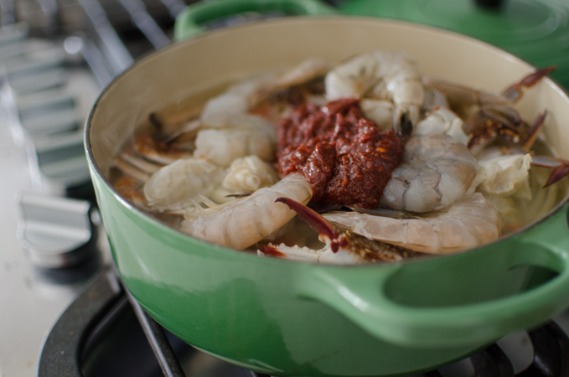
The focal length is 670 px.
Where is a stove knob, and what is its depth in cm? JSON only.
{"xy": [56, 230], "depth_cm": 40.8}
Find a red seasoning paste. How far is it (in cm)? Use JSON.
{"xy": [338, 152], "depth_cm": 35.8}
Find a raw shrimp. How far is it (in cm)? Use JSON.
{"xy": [431, 226], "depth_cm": 29.5}
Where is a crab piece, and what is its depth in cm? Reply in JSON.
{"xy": [334, 243], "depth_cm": 28.1}
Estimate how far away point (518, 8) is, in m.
0.542
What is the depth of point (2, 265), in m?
0.403
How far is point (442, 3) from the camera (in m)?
0.550
